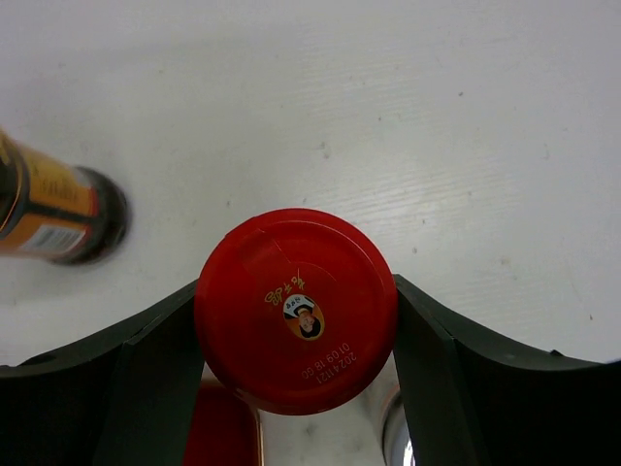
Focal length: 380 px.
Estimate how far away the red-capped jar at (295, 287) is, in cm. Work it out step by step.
Physical span: about 6.4 cm
Edge pixels: (295, 209), (295, 414)
Apparent span = 414 - 209 = 205 px
Depth = focal length * physical span / apparent span = 380 * 6.4 / 205 = 11.9 cm
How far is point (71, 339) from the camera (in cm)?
25.7
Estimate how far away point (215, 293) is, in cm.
11.9
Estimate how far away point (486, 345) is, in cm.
7.9
